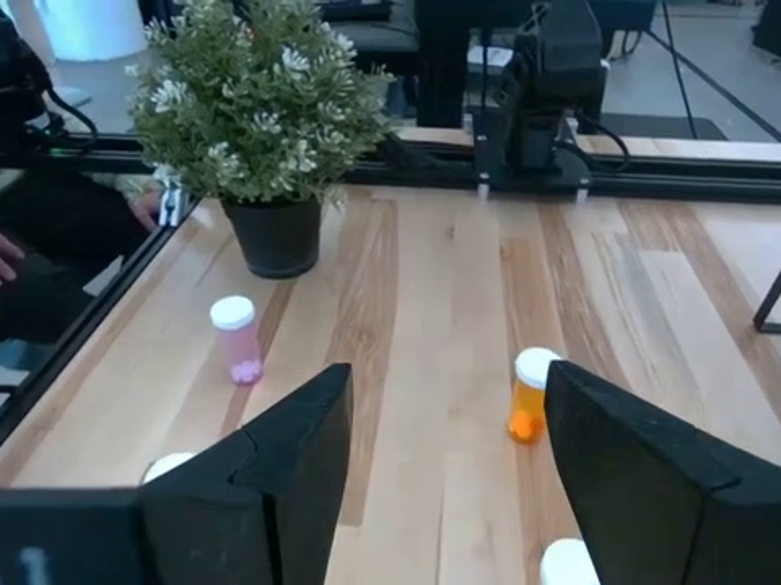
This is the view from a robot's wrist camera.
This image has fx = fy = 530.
With x set to the orange bottle at (527, 421)'s center column, would img[:, :x] contain the white cap at (235, 309)'s center?
yes

Should a hand pushing the white cap at (235, 309) toward the gripper rest on its right side, camera's view?
no

Gust hitting the orange bottle at (527, 421) on its outward-facing side: would it move left or right in the photo?
left

